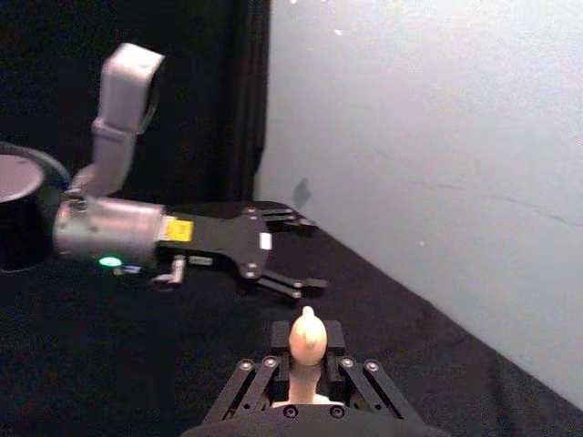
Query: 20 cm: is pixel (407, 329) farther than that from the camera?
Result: yes
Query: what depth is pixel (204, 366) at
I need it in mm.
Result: I'd say 347 mm.
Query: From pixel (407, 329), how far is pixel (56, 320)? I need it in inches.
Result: 15.8 in
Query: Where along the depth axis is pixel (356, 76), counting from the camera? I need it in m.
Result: I'd estimate 0.620 m.
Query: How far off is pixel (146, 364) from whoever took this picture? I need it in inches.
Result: 13.3 in.
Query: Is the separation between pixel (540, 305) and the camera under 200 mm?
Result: no
